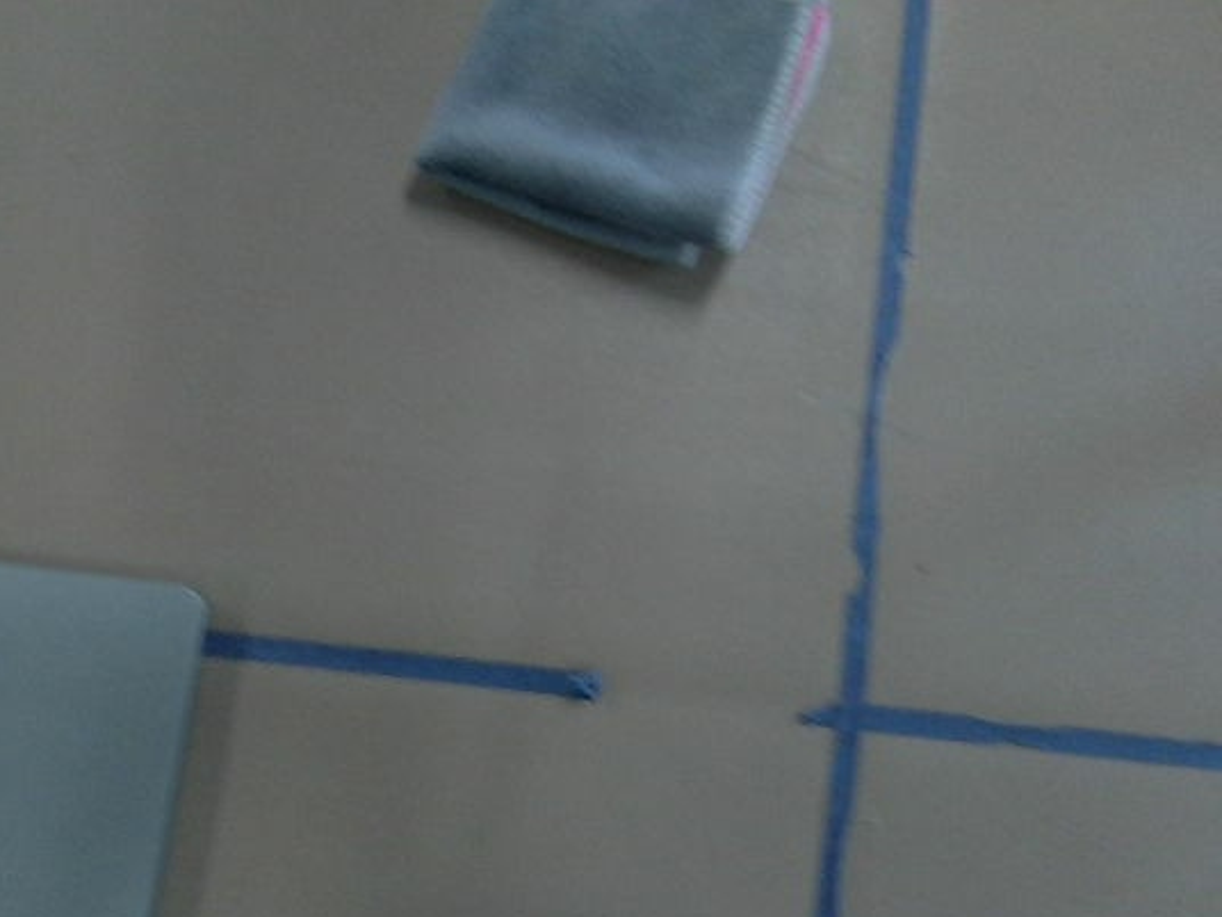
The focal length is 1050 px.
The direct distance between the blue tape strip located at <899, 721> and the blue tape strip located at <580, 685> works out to 12 cm.
